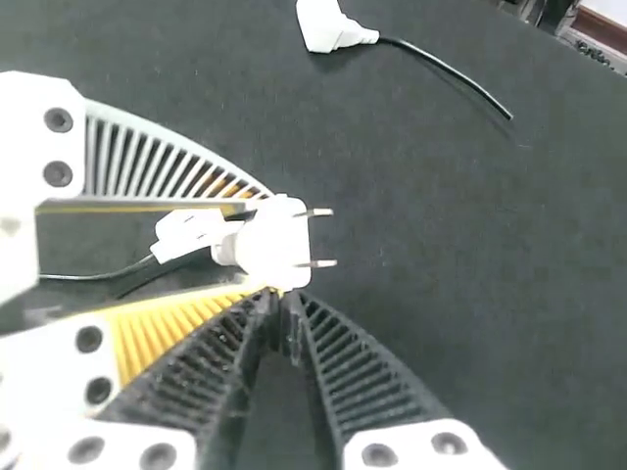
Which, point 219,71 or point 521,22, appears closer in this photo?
point 219,71

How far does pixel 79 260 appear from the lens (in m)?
0.246

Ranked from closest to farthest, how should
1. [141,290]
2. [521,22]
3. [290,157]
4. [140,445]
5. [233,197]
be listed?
[140,445]
[233,197]
[141,290]
[290,157]
[521,22]

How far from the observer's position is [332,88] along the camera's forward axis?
32.0cm

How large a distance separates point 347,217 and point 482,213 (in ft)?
0.299

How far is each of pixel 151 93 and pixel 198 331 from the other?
233mm

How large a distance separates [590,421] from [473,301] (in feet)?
0.297

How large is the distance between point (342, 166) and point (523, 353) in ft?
0.515

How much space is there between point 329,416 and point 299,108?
10.01 inches

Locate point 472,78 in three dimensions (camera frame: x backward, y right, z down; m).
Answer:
(-0.342, 0.126, -0.115)

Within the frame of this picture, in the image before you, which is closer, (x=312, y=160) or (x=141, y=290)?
(x=141, y=290)

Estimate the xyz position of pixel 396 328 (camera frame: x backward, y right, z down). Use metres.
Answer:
(-0.255, 0.051, 0.057)

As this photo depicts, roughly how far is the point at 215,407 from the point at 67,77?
287mm

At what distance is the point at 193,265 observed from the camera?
0.829 ft

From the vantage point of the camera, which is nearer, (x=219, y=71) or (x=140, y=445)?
(x=140, y=445)

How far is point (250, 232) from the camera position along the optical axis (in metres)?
0.136

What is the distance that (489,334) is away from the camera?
262mm

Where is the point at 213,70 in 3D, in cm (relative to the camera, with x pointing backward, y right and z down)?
(-31.3, -6.6, -11.2)

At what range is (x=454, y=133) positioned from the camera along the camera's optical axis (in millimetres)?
318

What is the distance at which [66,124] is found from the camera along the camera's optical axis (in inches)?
3.62

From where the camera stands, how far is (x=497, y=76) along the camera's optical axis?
34.6cm

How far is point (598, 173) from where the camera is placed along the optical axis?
12.59 inches

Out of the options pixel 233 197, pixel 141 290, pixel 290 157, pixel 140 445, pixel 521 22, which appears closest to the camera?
pixel 140 445
